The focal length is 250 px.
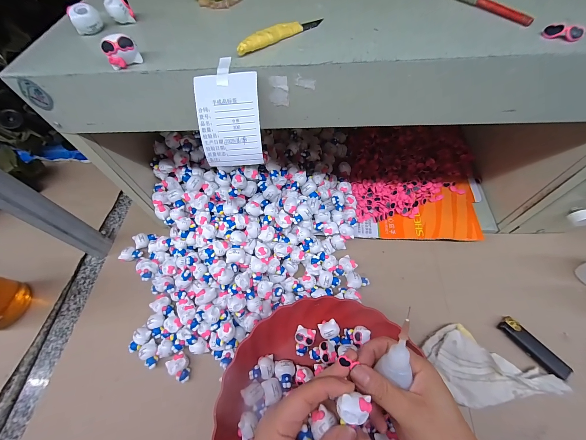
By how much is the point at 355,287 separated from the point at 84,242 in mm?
436

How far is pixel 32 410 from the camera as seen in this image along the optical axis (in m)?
0.335

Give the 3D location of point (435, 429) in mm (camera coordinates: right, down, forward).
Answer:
(109, 160, 192)

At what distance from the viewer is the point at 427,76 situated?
0.198m

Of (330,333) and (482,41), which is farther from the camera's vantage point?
(330,333)

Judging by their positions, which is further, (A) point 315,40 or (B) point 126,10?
(B) point 126,10

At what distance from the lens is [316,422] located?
0.213 metres

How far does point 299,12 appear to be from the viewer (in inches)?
9.64

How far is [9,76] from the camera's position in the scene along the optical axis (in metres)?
0.222

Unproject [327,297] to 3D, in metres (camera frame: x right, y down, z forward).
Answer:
(0.046, 0.104, 0.335)

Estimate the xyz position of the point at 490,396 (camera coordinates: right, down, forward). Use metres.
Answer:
(0.233, 0.209, 0.296)

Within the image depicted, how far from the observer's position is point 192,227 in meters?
0.387

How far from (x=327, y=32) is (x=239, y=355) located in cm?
35.6

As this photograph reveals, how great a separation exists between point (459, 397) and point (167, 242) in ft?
1.485

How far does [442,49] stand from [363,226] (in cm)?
26.8

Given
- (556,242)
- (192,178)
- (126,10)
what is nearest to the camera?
(126,10)

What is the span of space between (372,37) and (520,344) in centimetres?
40.9

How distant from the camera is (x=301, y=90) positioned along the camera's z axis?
0.215 meters

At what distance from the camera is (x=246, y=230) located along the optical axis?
0.372 metres

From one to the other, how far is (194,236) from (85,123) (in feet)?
0.631

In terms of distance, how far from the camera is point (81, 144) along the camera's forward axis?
286 millimetres

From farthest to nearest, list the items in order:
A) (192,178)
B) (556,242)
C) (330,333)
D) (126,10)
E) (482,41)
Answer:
(556,242) > (192,178) > (330,333) > (126,10) > (482,41)

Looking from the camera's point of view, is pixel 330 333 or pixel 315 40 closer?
pixel 315 40
